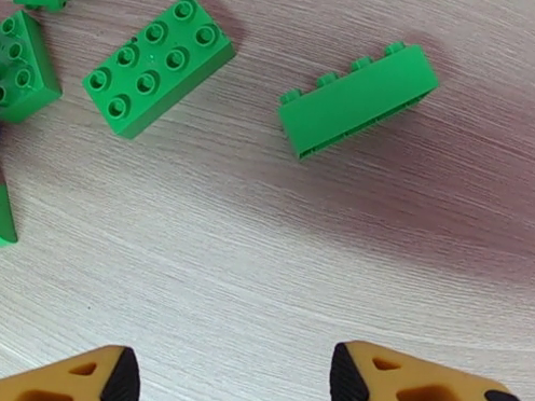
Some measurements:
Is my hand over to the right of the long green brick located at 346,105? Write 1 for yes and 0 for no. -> 0
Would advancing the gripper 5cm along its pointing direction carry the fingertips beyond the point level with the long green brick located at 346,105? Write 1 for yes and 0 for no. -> 0
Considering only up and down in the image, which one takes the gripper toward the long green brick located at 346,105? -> up
